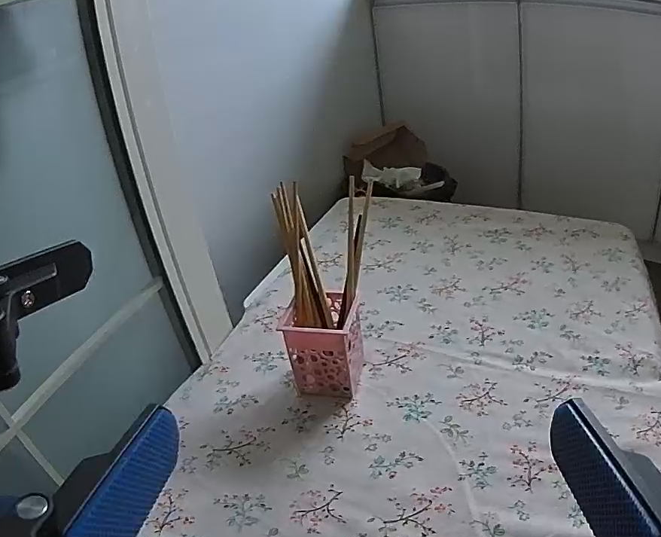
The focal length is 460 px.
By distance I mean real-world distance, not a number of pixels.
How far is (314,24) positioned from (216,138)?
39.7cm

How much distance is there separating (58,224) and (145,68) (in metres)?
0.196

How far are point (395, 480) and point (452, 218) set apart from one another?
548mm

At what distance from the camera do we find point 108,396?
49.3 cm

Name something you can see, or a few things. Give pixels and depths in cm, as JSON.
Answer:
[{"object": "basket", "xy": [321, 347], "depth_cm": 48.9}]

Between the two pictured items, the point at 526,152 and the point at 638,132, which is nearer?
the point at 638,132

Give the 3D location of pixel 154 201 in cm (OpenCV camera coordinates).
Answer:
(-20.7, -7.9, 51.5)

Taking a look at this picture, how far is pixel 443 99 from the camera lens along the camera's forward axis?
1181 mm

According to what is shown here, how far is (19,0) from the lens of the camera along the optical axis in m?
0.317

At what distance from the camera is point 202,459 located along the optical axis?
0.464 m

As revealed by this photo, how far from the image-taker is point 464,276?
69.0cm

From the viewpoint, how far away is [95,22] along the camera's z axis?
39.2cm

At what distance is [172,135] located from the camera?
52.1 cm

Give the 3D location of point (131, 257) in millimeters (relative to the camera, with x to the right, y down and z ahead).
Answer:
(-238, -14, 519)

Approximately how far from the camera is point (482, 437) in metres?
0.441

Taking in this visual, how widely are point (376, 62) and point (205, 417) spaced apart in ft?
3.495

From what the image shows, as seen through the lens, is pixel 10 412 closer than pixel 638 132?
Yes

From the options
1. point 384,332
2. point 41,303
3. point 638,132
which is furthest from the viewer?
point 638,132
